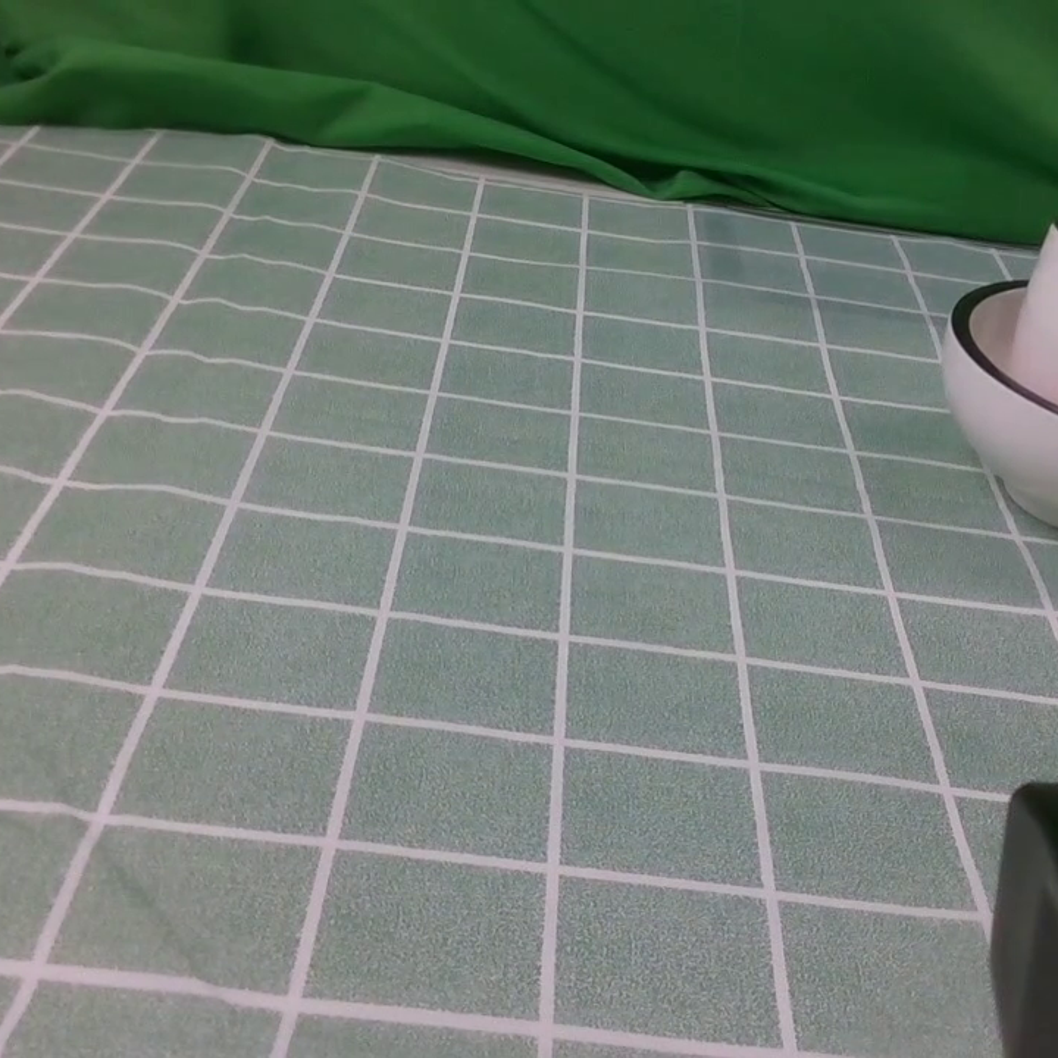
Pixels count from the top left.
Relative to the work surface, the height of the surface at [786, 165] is 1.9 cm.
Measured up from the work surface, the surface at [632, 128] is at 2.4 cm.
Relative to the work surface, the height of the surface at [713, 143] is 2.3 cm.
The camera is 22.1 cm above the work surface.
